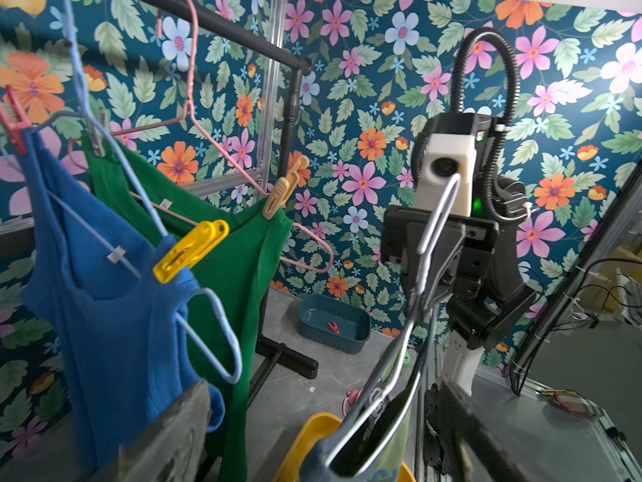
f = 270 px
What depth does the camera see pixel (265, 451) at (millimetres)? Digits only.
591

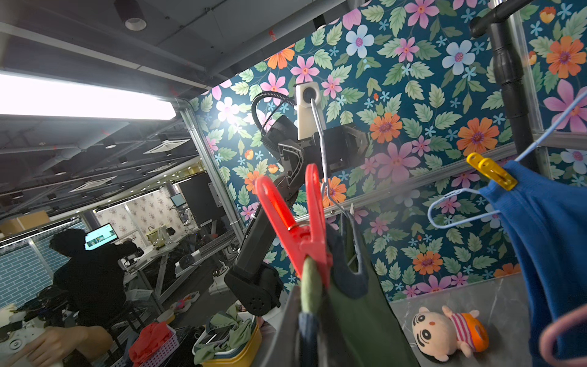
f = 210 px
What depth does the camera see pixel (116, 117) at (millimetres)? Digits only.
497

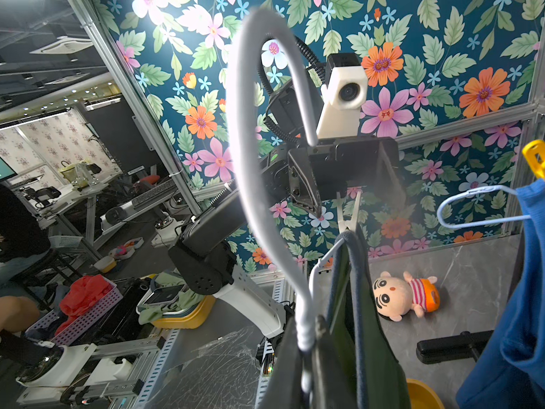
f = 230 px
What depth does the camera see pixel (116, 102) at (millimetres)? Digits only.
762

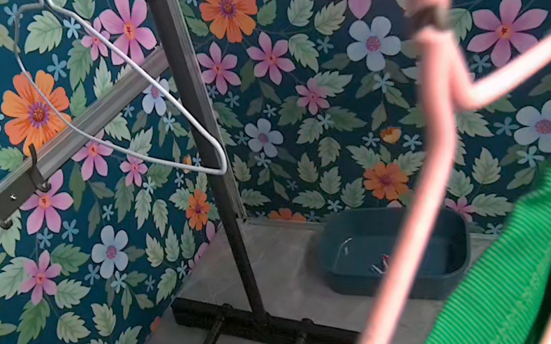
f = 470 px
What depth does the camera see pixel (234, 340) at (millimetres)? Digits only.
840

